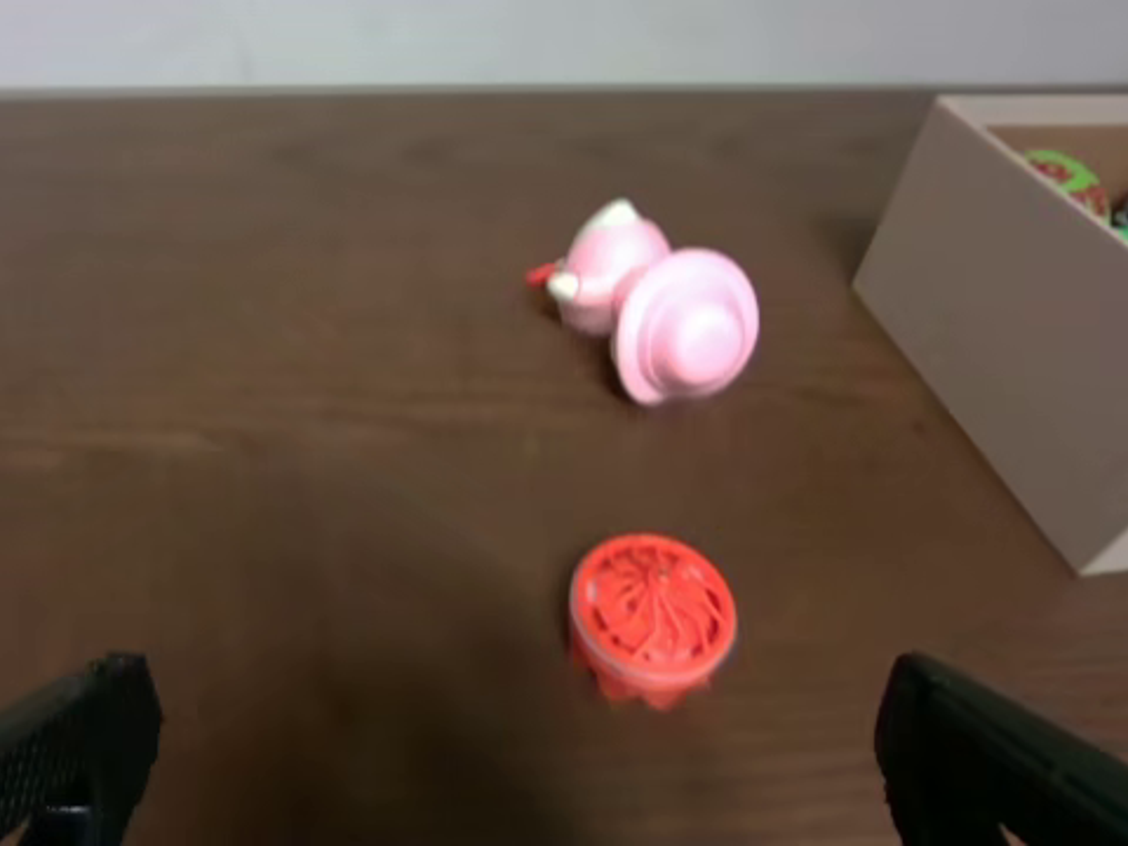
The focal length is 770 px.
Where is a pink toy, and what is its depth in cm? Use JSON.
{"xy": [642, 292], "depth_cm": 30.6}
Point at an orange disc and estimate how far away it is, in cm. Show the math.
Location: (652, 600)
Edges: (599, 545), (699, 684)
Apparent size = sqrt((699 - 599)**2 + (684 - 545)**2) = 171 px
Real size ~ 5.3 cm
Distance from the camera = focal length * real size / apparent size = 770 * 5.3 / 171 = 23.9 cm
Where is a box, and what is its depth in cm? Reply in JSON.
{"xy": [1079, 360], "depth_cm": 27.4}
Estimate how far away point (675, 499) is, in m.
0.30
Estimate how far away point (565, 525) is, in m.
0.29
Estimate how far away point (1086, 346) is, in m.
0.27
